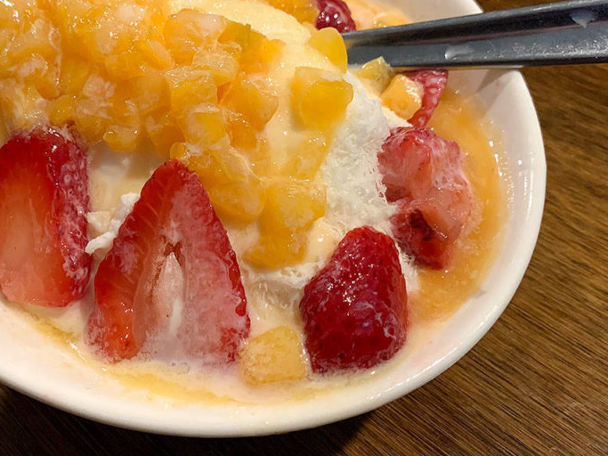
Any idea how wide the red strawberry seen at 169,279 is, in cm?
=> 2.8 centimeters
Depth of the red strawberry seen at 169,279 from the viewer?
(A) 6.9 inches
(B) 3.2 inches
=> A
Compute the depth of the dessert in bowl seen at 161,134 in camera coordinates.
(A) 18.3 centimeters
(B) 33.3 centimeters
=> A
